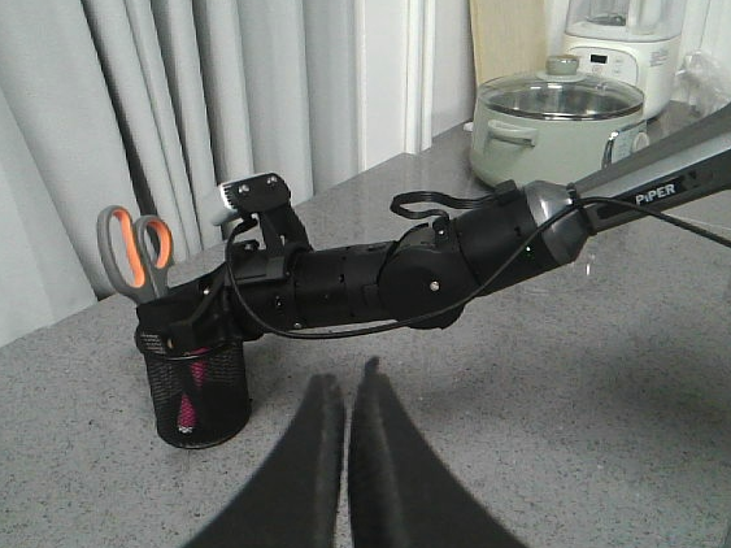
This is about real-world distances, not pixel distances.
The Euclidean distance from pixel (668, 294) to pixel (610, 203) measures 40.9 centimeters.
Checking pixel (362, 65) against pixel (668, 294), the farther from the camera turns out to be pixel (362, 65).
The direct distance between pixel (700, 56) and pixel (356, 14) works out to 77.2 centimeters.
From pixel (569, 510) to pixel (362, 65) it is 71.8 centimeters.
The range from the camera to pixel (700, 56) is 129.1 centimeters.
Along the camera's viewing axis, pixel (610, 203) is 37.8 centimeters out.
Seen from the camera, pixel (569, 510) lies at a depth of 48.7 centimeters.
The estimated depth of pixel (356, 14) from the camera is 93.8 centimeters.
